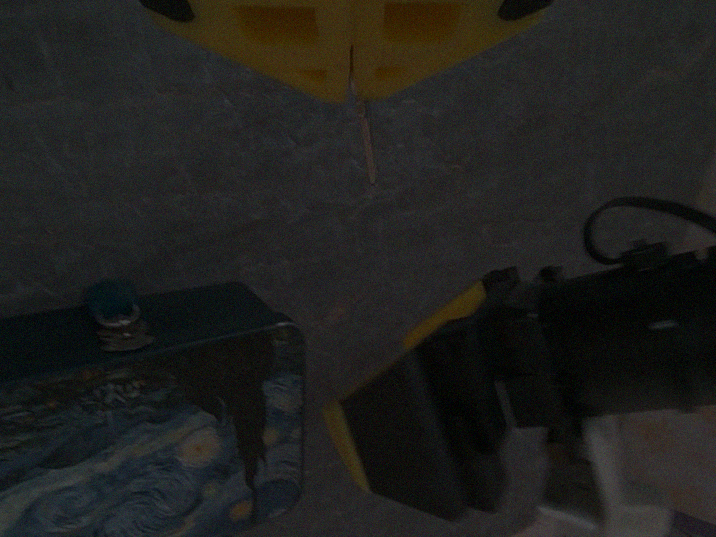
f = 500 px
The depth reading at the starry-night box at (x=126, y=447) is 0.229 m.
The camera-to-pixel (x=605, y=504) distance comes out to 0.198 m.
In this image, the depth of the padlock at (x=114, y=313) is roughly 0.252 m.
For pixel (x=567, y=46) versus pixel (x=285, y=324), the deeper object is pixel (x=567, y=46).
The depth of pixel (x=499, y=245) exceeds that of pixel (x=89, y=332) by 0.214 m.
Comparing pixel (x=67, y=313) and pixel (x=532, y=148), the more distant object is pixel (x=532, y=148).
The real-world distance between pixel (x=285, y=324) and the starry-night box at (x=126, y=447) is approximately 0.094 m.
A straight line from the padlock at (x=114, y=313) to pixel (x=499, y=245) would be 0.327 m long.
